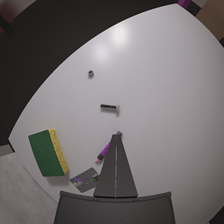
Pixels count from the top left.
Measured sideways from the fingers, the position of the bolt seen at (110, 106) is 0.5 inches to the left.
Relative to where the gripper currently aims, the nut seen at (91, 71) lies 2.5 inches to the left and 3.0 inches up.
Depth-wise, along the approach, the marker seen at (105, 149) lies in front of the fingers by 0.8 inches.
Along the camera's viewing axis, the bolt seen at (110, 106) is 8.7 inches out.
Centering the tool tip on the marker seen at (105, 149) calls for a sideways translation of 0.9 inches to the left.
Viewed through the wrist-mounted camera, the bolt seen at (110, 106) is displaced vertically from the gripper's boresight by 0.3 inches up.
To point straight at the marker seen at (105, 149), the robot's hand shifts in its camera picture down.
